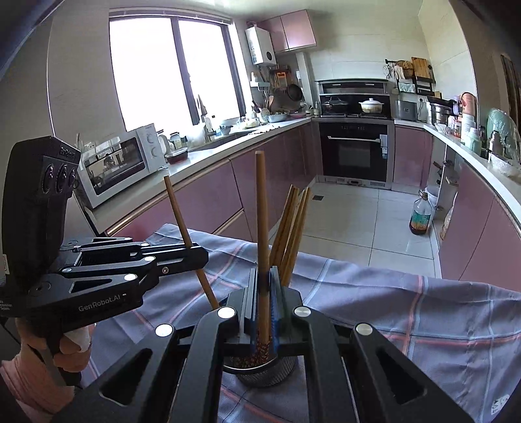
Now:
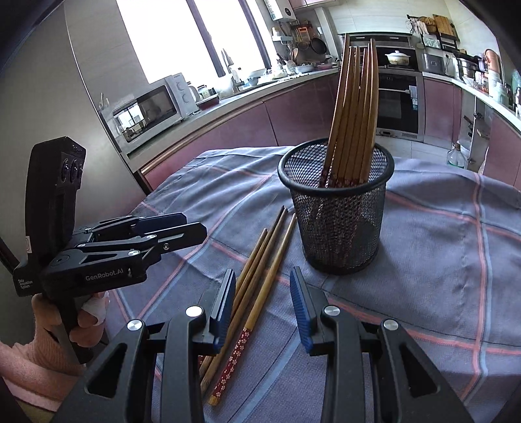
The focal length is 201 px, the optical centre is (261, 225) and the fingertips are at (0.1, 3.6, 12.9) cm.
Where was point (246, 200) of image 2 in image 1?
[193, 305]
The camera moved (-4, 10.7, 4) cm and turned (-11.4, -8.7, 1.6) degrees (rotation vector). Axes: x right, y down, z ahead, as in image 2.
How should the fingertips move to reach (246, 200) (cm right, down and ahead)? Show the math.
Match in image 1: (193, 305)
Lens distortion: too large to triangulate
Depth ≈ 29.2 cm
Right of the camera = (x − centre x) × depth / focal length = (246 − 261) × 29.2 / 201 = -2.2 cm
Down from the camera = (y − centre y) × depth / focal length = (200 − 225) × 29.2 / 201 = -3.6 cm
From the fingertips = (right, down, depth) − fingertips = (-2.2, -3.6, 29.2) − (0.1, 3.6, 12.9) = (-2.3, -7.2, 16.3) cm
Between the fingers? no
